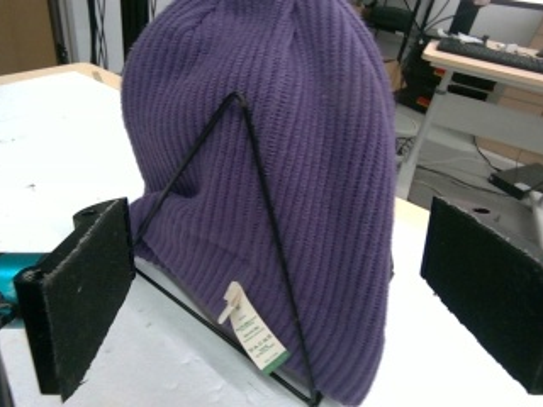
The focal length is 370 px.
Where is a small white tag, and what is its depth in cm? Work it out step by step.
Location: (250, 324)
Edges: (224, 295), (276, 367)
Apparent span = √((276 − 224)² + (367 − 295)²) = 89 px
Actual span ≈ 5.4 cm
Distance from the camera = focal length × actual span ÷ apparent span = 370 × 5.4 ÷ 89 = 22.4 cm
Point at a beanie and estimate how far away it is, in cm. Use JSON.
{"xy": [279, 143], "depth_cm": 18.7}
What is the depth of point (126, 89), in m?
0.238
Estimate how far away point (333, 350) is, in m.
0.216
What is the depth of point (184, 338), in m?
0.268
